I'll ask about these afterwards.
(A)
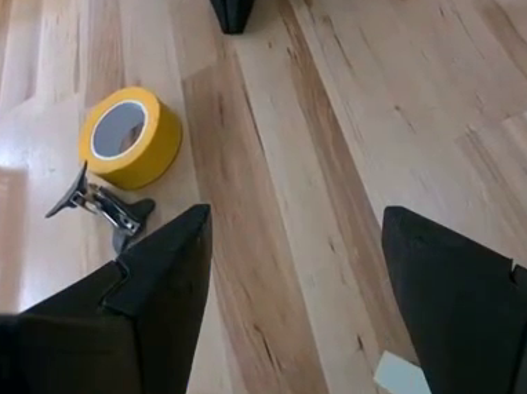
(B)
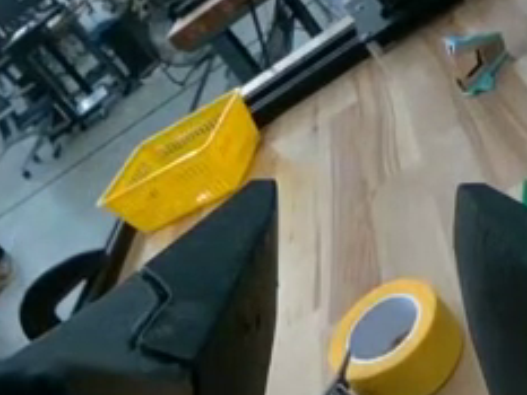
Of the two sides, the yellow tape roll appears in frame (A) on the left.
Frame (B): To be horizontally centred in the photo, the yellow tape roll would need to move left.
